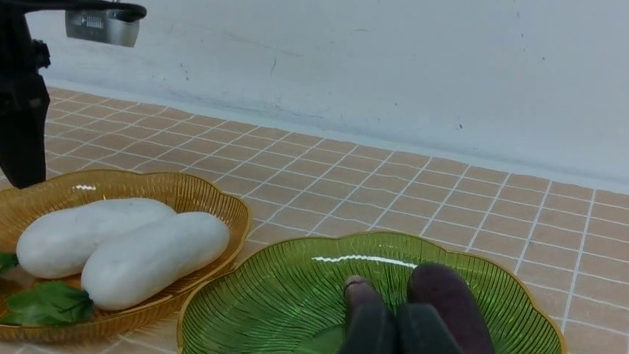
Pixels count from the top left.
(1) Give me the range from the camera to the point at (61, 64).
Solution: The camera depth at the point at (61, 64) is 107.1 centimeters.
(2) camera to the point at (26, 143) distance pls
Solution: The point at (26, 143) appears at a camera distance of 52.7 centimeters.
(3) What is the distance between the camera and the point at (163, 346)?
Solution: Seen from the camera, the point at (163, 346) lies at a depth of 48.8 centimeters.
